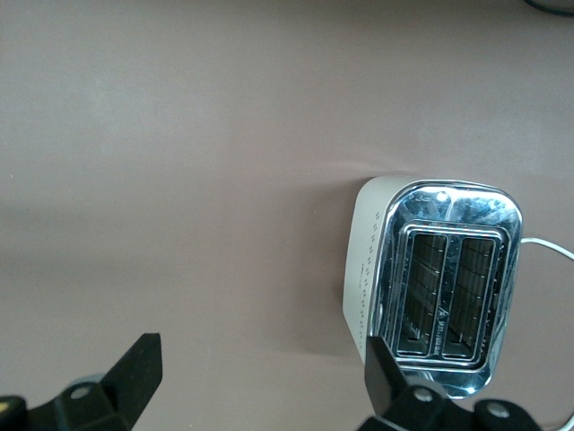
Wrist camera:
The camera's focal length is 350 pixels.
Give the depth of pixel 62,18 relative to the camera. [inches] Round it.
Approx. 19 in
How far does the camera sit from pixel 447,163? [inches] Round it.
Approx. 21 in
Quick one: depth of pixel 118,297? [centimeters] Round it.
Approx. 56 cm
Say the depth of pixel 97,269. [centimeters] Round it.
Approx. 55 cm
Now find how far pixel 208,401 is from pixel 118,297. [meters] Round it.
Approx. 0.23 m
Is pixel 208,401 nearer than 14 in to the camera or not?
No
